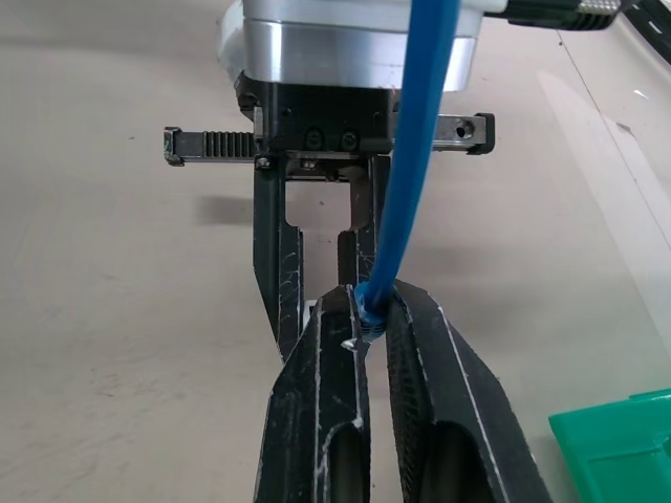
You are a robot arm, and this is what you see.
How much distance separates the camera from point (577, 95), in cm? It's 26.1 cm away.
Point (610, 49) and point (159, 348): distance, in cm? approx 35.0 cm
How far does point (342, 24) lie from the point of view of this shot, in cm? Estimated at 8.3 cm.
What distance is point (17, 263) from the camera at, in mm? 142 mm or so.
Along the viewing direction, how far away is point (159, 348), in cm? Estimated at 14.1 cm.
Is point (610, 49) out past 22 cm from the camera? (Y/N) Y.
